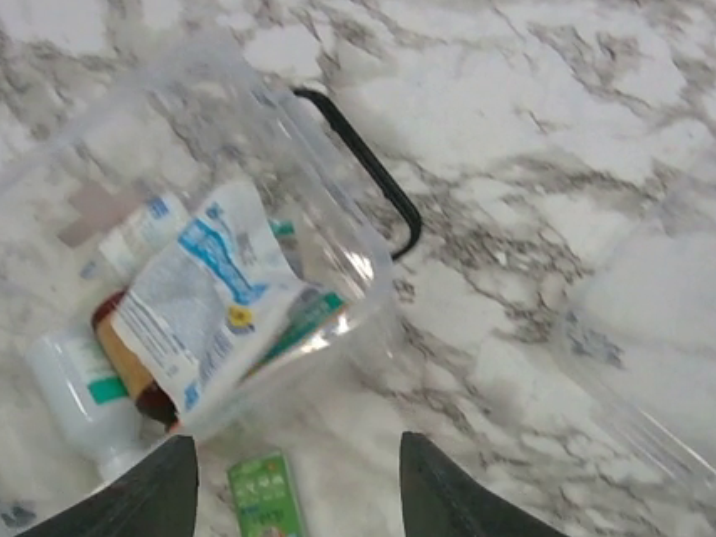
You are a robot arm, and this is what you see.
Q1. Suppose the white packet at 205,309 gets bumped rightward in the photo. Does that move it toward the centre?
A1. yes

Q2. After swapping the white bottle at 89,401 with the white packet at 205,309, is the white bottle at 89,401 on the right or left side of the white packet at 205,309, as seen by the camera?
A2. right

Q3. If this photo were turned upside down, would the white bottle at 89,401 show up to the right or left of the green packet at 260,484?
A3. right

